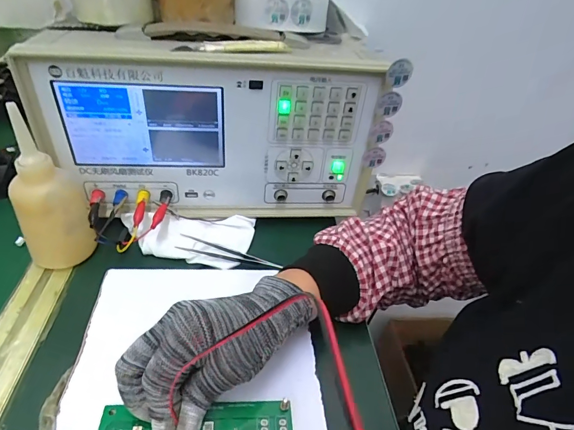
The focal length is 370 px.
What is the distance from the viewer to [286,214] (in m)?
0.451

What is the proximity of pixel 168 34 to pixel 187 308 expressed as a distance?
0.921 ft

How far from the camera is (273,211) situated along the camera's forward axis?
0.451 m

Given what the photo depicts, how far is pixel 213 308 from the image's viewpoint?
25.1 cm

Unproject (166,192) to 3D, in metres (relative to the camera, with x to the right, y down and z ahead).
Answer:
(-0.138, -0.026, 0.418)

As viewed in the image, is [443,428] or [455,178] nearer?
[443,428]

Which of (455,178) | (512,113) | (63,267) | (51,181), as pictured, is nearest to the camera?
(51,181)

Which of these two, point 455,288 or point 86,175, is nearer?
point 455,288

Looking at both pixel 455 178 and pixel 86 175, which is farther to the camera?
pixel 455 178

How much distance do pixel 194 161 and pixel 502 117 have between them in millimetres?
502

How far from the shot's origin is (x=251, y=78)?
1.150 feet

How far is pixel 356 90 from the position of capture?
37.2cm

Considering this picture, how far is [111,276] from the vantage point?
353 mm

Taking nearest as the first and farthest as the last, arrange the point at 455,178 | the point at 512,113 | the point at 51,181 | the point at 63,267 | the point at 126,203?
the point at 51,181, the point at 63,267, the point at 126,203, the point at 512,113, the point at 455,178

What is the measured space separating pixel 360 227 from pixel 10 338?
1.090 ft

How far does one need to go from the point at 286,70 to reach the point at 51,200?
25.3cm

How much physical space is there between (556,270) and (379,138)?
20.0 centimetres

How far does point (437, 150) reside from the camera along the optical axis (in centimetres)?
63.9

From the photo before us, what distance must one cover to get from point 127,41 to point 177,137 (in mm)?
103

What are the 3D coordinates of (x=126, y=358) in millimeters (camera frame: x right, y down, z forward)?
(-106, 94, 239)

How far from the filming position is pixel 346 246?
0.341 meters

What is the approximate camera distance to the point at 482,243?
12.34 inches

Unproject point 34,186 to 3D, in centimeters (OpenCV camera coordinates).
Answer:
(-23.0, -2.6, 32.8)
